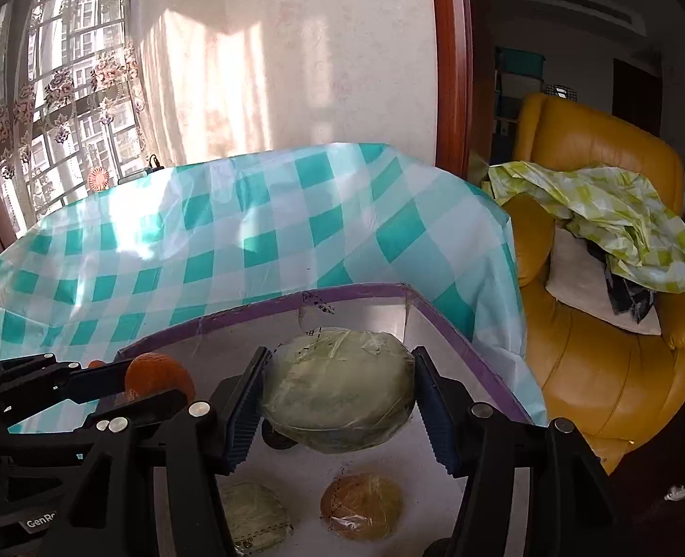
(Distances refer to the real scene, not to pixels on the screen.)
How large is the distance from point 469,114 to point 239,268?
0.523 m

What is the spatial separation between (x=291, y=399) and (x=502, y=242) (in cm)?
19.1

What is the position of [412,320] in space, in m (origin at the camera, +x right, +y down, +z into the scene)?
(0.055, 0.033, 0.226)

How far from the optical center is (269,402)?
0.095 meters

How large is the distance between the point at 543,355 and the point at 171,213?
0.853 metres

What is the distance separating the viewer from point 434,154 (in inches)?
22.61

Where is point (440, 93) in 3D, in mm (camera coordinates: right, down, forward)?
(197, -371, 478)

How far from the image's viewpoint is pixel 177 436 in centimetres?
6.0

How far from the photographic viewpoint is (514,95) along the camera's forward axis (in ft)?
8.695

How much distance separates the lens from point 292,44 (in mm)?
622

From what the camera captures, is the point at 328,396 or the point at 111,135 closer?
the point at 328,396

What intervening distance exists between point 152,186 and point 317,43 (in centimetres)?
54.7

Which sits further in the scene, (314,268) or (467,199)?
(314,268)

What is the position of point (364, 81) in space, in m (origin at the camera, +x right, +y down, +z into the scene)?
(0.052, -0.469, 0.578)

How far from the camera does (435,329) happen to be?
197 millimetres

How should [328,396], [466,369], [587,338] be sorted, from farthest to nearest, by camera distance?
[587,338]
[466,369]
[328,396]

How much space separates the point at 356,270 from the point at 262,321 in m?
0.144

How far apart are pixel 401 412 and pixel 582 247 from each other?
0.999 meters

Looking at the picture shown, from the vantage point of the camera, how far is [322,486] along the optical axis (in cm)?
19.5

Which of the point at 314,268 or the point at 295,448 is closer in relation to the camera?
the point at 295,448

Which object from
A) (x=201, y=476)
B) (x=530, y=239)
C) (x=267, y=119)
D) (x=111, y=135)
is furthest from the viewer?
(x=111, y=135)

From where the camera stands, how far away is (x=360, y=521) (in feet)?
0.488

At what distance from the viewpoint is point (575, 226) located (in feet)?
2.427
